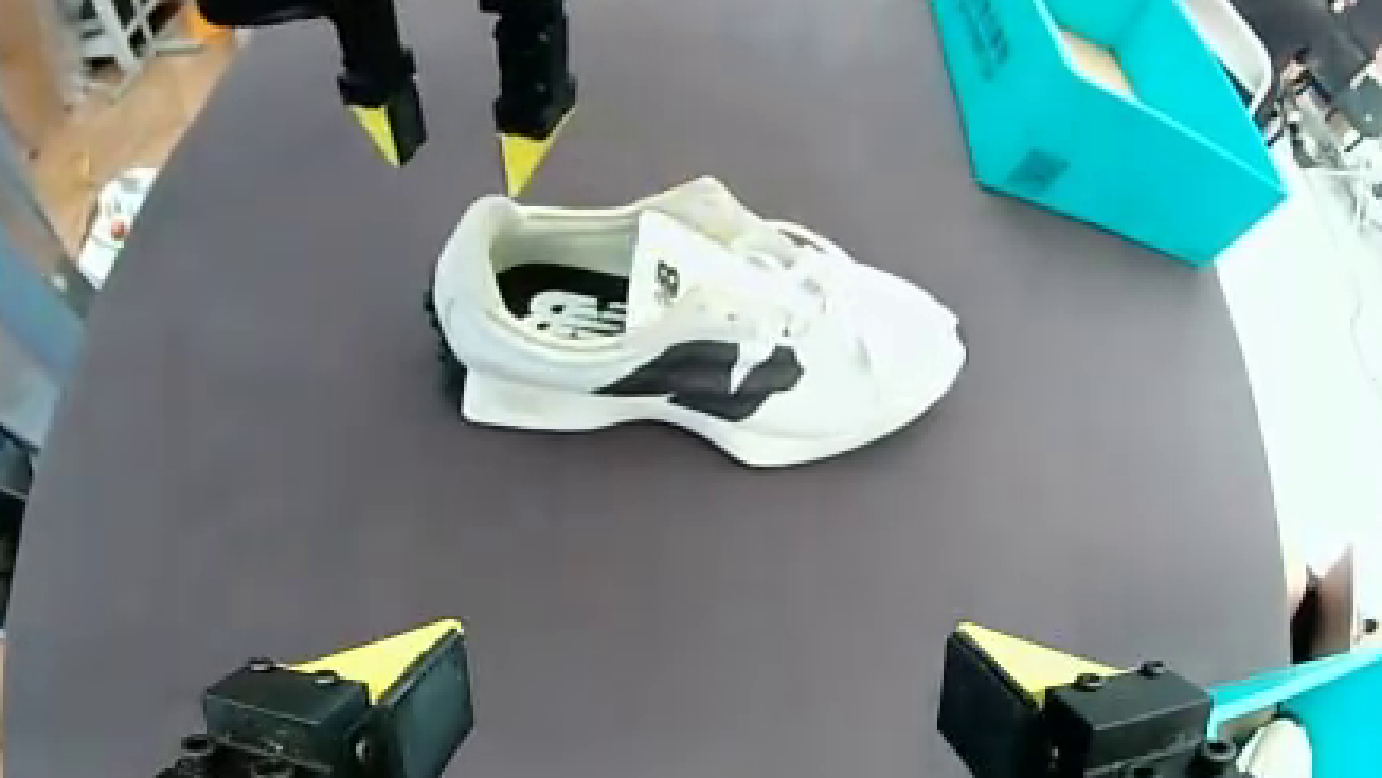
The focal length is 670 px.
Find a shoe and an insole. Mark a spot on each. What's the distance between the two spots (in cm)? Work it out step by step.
Shoe: at (710, 319), depth ~ 29.1 cm
Insole: at (570, 303), depth ~ 33.7 cm
Difference in the image plane ~ 7.3 cm
Depth difference = 33.7 - 29.1 = 4.6 cm
Distance = sqrt(difference in the image plane**2 + depth difference**2) = sqrt(7.3**2 + 4.6**2) = 8.6 cm
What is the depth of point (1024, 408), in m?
0.425
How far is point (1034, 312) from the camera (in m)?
0.463
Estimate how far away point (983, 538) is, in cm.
38.0
